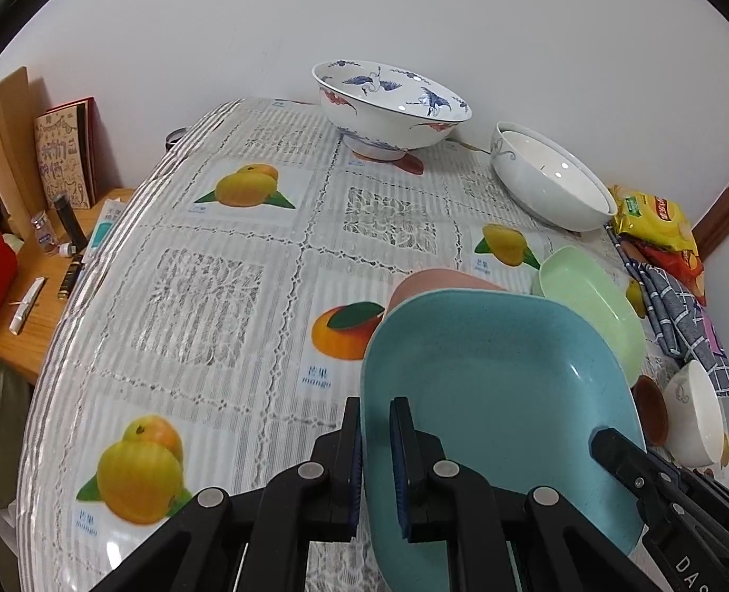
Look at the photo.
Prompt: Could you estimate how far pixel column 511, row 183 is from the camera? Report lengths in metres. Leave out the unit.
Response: 0.342

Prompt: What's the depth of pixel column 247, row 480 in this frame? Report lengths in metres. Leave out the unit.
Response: 0.141

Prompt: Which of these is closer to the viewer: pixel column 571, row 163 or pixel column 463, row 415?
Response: pixel column 463, row 415

